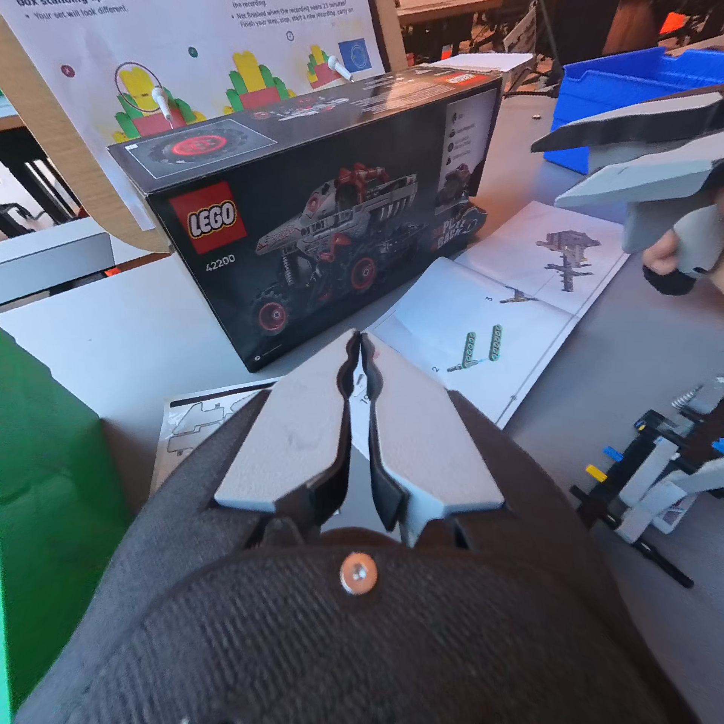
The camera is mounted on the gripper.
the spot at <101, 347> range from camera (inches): 10.8
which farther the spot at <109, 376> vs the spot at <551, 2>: spot at <551, 2>
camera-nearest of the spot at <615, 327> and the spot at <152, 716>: spot at <152, 716>
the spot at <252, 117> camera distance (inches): 7.9
